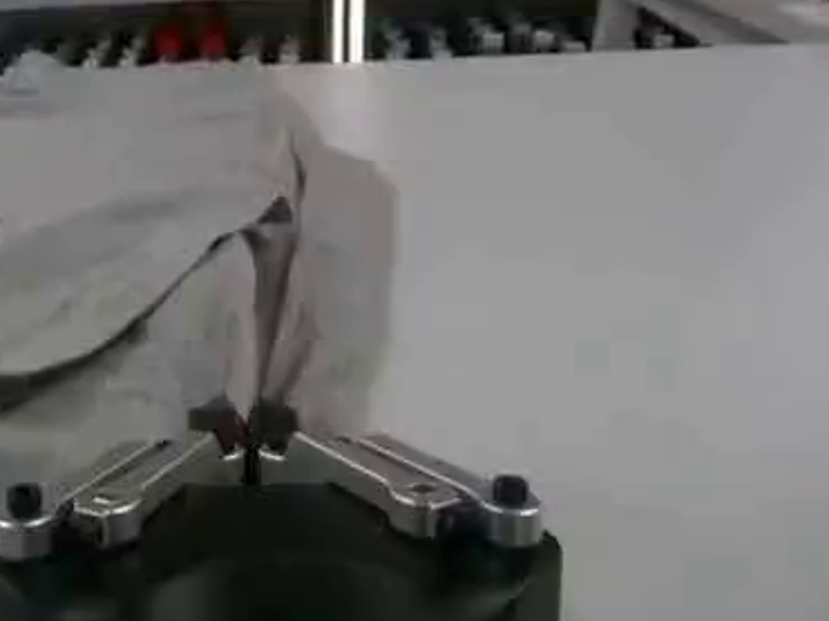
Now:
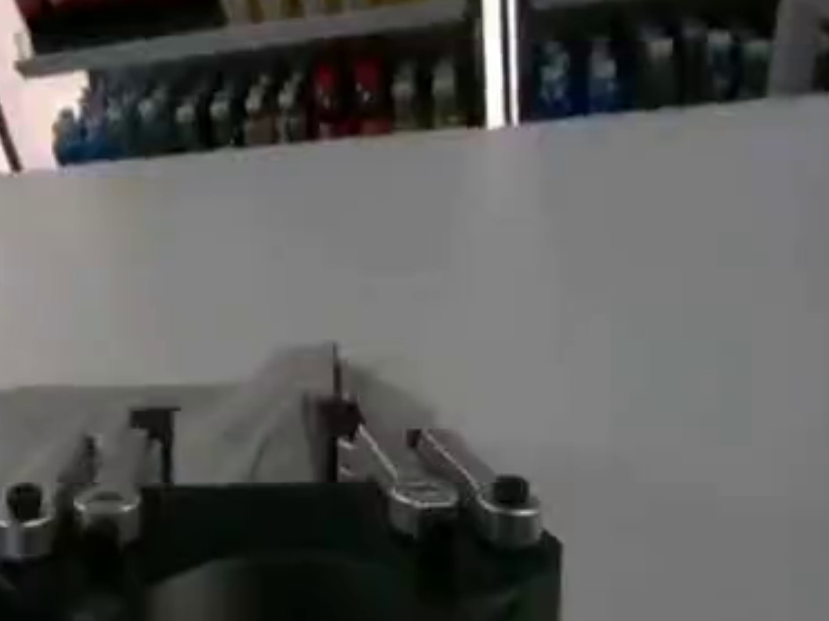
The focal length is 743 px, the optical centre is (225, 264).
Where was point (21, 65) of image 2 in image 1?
out of view
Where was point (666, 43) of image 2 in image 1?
[498, 37]
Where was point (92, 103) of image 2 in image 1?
out of view
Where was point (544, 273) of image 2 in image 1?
[446, 193]
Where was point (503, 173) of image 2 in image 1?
[385, 101]
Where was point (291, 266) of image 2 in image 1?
[151, 184]
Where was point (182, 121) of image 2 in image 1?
hidden
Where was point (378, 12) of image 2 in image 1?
out of view
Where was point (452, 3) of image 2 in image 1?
out of view
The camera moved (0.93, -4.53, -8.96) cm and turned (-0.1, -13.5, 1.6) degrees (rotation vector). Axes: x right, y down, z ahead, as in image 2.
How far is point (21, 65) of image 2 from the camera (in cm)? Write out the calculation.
Match in image 1: out of view, so can't triangulate
Estimated depth ≈ 154.1 cm
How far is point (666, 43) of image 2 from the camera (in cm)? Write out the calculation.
Match in image 1: (498, 37)
Lens distortion: small
Corrected for the turn = (498, 37) rotated by (0.1, 13.5, -1.6) degrees = (712, -4)
Parallax in y = -4 - 43 = -47 px
Pixels from centre = -4 - 264 = -268 px
Depth = (focal length × move down - pixels from centre × move ahead) / parallax = (743 × (-4.53) - (-268) × (-8.96)) / (-47) = (-3365.79 - 2401.28) / (-47) = -5767.07 / (-47) = 122.7 cm
